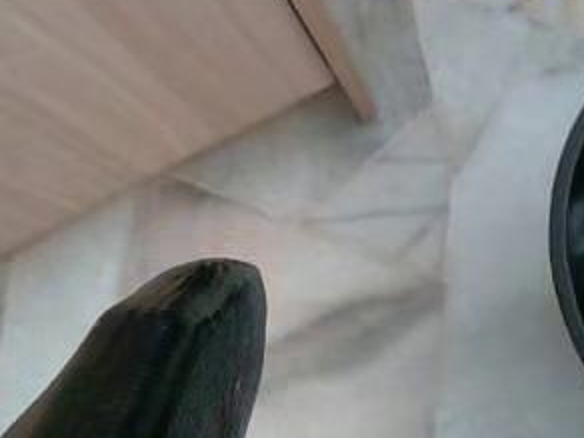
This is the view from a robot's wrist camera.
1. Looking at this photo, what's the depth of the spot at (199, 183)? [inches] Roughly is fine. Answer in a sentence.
The estimated depth of the spot at (199, 183) from the camera is 32 inches.
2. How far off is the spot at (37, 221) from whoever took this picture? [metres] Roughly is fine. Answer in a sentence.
Seen from the camera, the spot at (37, 221) lies at a depth of 0.72 metres.
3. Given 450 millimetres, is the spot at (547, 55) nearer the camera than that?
No.
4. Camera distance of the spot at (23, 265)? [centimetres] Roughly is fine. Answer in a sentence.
The camera is separated from the spot at (23, 265) by 84 centimetres.
